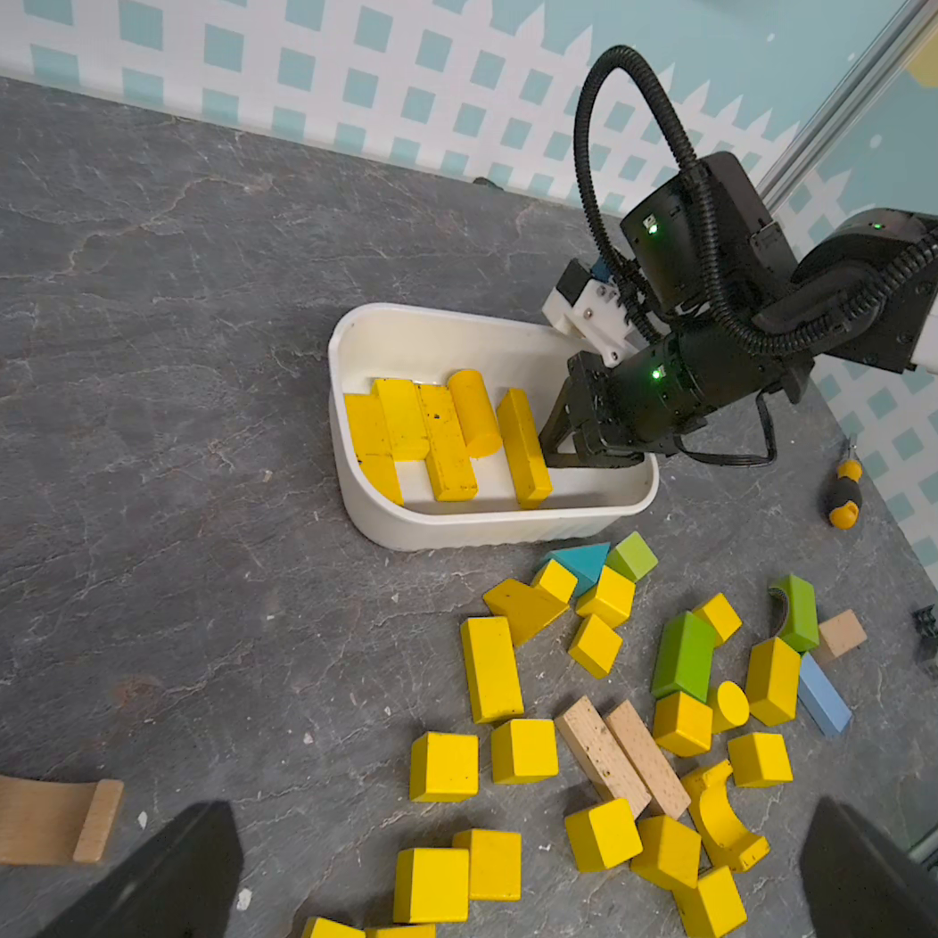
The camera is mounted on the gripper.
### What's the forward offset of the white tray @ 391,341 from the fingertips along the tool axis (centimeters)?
The white tray @ 391,341: 36.5 centimeters.

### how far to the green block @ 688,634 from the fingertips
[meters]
approx 0.383 meters

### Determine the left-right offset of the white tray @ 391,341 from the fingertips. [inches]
About 3.4 inches to the left.

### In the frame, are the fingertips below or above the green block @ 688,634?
In the frame, the fingertips are below the green block @ 688,634.

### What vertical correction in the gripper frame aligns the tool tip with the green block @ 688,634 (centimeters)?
It's 19.9 centimeters down.

